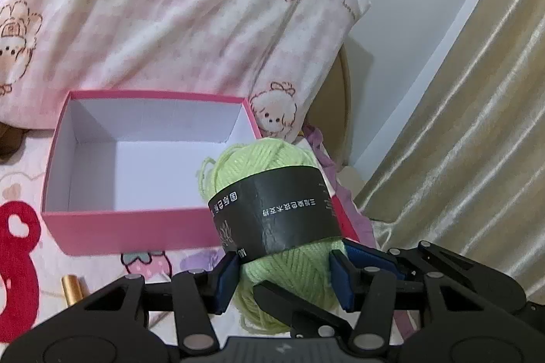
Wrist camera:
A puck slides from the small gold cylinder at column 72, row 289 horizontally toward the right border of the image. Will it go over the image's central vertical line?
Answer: yes
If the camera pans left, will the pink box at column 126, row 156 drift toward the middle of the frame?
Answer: yes
